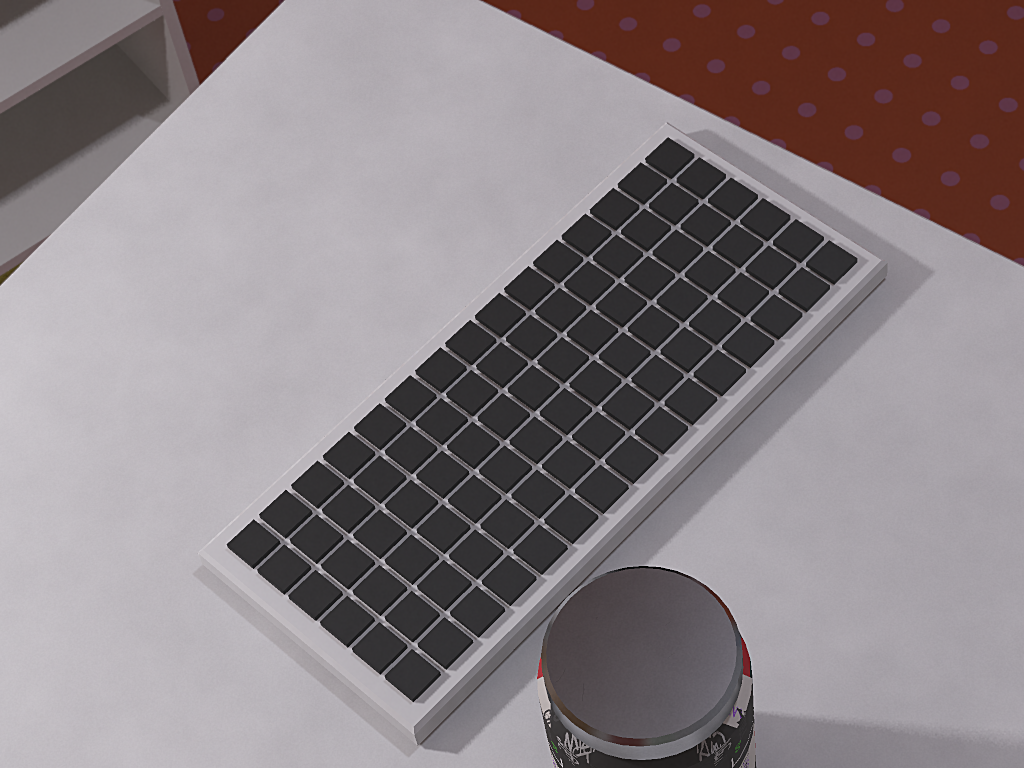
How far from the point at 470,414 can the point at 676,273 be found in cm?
11.5

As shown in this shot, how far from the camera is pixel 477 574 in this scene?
978 mm

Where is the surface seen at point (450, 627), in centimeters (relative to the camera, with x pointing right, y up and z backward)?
(-2.5, -9.9, -96.5)

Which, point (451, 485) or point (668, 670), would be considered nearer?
point (668, 670)

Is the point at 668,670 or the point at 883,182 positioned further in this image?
the point at 883,182

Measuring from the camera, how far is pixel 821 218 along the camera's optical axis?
1082 millimetres

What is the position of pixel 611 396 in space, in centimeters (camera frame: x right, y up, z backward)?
(4.3, -0.5, -102.3)

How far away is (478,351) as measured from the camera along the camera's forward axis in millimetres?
1040

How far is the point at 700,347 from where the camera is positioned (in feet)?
3.376

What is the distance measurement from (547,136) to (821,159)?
1043 mm

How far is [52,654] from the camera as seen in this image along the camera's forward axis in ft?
3.271

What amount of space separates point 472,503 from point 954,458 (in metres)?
0.205

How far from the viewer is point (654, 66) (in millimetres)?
2213

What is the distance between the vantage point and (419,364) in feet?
3.422

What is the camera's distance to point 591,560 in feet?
3.226

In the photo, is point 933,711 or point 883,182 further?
point 883,182

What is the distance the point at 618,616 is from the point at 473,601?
0.138 meters

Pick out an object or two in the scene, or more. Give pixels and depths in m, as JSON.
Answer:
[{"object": "jar", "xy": [646, 676], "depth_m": 0.830}]
